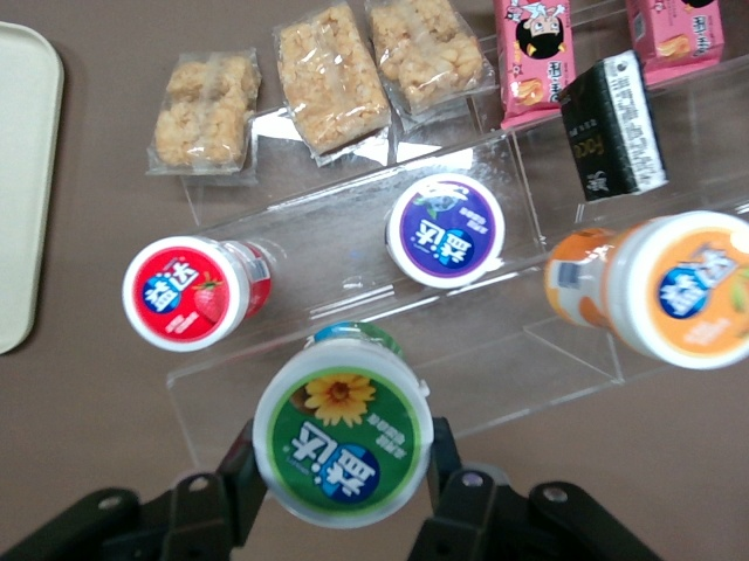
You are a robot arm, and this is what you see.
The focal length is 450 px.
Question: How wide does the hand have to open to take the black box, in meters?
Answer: 0.049 m

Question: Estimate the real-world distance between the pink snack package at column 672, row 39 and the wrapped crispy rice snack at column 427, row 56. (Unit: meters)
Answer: 0.170 m

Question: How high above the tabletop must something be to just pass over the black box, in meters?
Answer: 0.144 m

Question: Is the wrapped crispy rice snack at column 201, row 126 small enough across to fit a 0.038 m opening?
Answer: no

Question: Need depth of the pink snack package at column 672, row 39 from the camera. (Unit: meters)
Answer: 0.312 m

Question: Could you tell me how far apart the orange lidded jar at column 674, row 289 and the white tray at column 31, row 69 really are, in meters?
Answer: 0.471 m

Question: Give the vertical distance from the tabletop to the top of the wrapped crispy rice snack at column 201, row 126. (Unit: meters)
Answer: 0.059 m

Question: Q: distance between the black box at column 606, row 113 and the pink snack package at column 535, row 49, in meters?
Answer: 0.099 m

